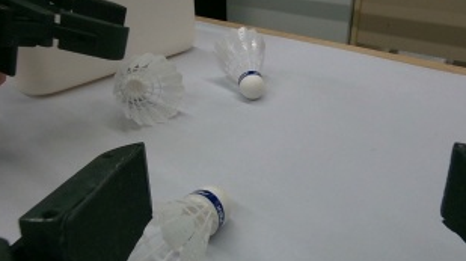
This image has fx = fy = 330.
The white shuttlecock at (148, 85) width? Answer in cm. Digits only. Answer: 5.7
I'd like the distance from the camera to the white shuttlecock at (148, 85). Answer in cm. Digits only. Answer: 29.4
